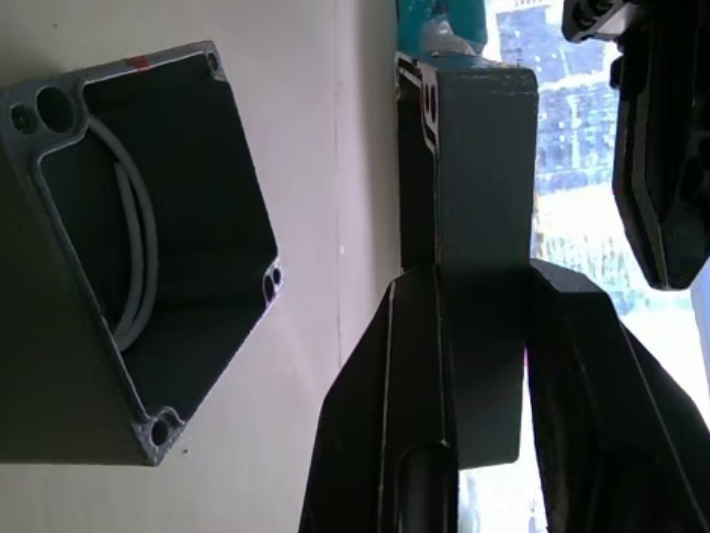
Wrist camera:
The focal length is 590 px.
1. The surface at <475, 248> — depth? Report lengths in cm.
It's roughly 9.4 cm from the lens.
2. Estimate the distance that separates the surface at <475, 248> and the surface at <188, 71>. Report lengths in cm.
~10.0 cm
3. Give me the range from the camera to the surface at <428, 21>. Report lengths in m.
About 0.583 m from the camera.
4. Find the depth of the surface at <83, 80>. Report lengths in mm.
109 mm.
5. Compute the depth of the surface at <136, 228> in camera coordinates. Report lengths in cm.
That's 18.0 cm.
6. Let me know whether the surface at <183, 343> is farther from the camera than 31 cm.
no
